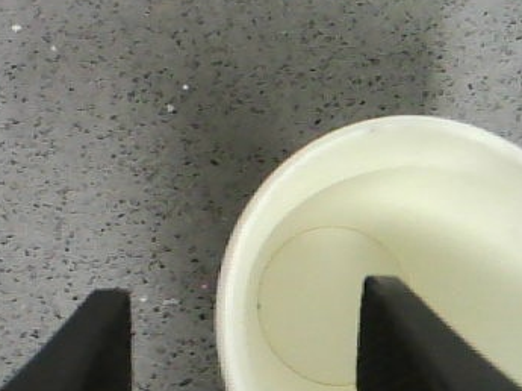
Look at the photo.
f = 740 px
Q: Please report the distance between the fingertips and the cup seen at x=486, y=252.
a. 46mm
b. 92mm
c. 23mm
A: b
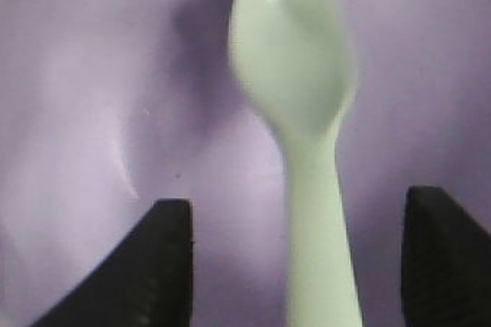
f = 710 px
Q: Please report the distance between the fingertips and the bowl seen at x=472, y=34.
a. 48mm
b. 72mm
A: b
